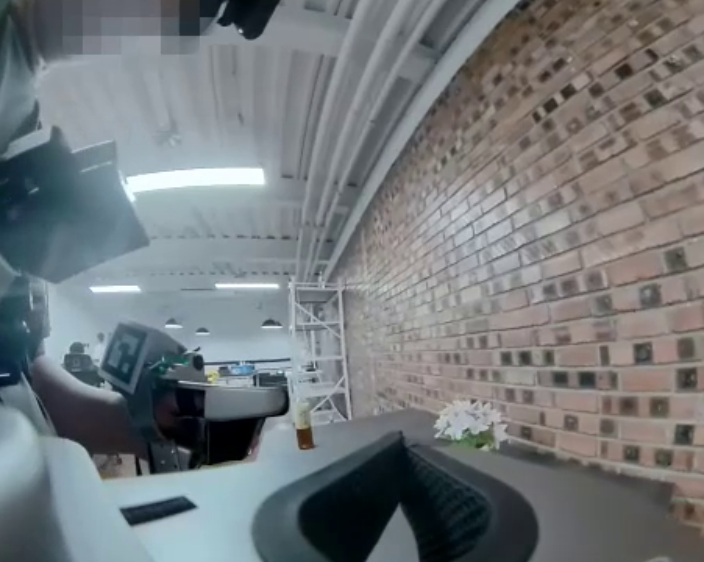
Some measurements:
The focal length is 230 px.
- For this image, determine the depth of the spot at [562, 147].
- It's 44.8 centimeters away.
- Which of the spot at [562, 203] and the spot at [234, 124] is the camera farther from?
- the spot at [234, 124]
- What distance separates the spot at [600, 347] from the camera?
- Roughly 33.8 centimeters.
